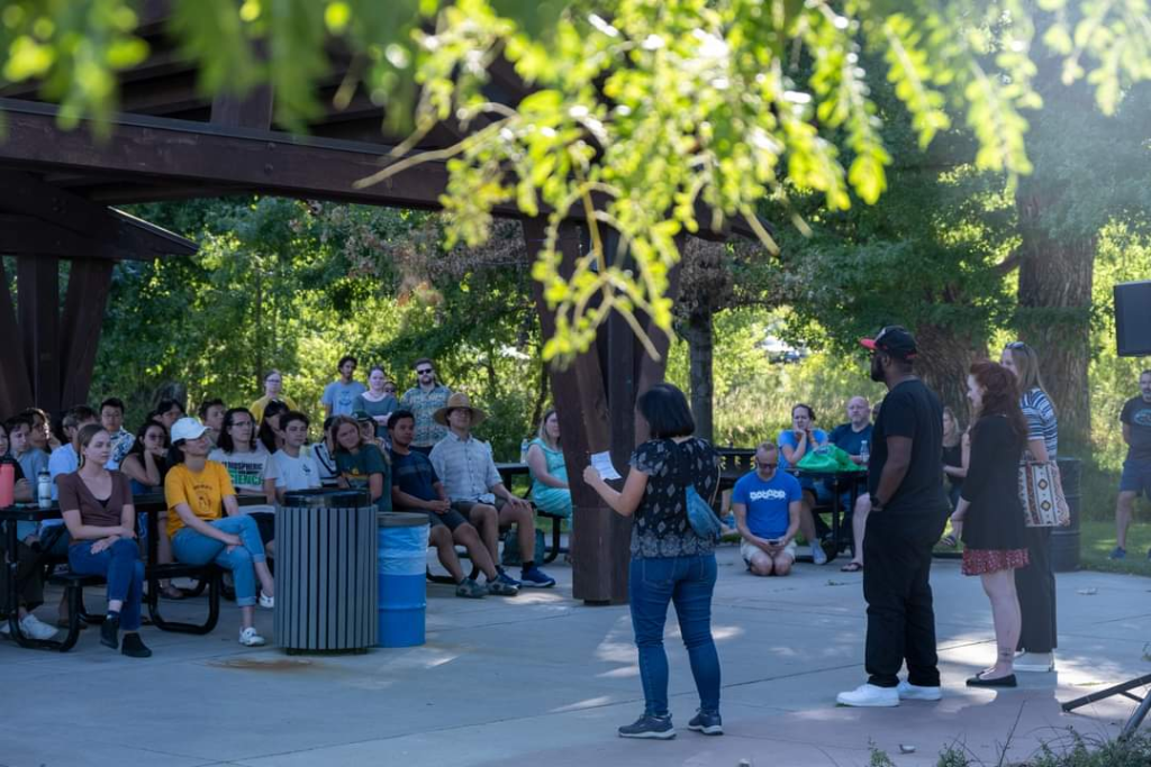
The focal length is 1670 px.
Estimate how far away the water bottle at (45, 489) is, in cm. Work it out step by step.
Opposite edges: (44, 471), (44, 507)
True size ≈ 22.8 cm
Apparent size = 507 − 471 = 36 px
Depth = focal length × true size ÷ apparent size = 1670 × 22.8 ÷ 36 = 1057.7 cm
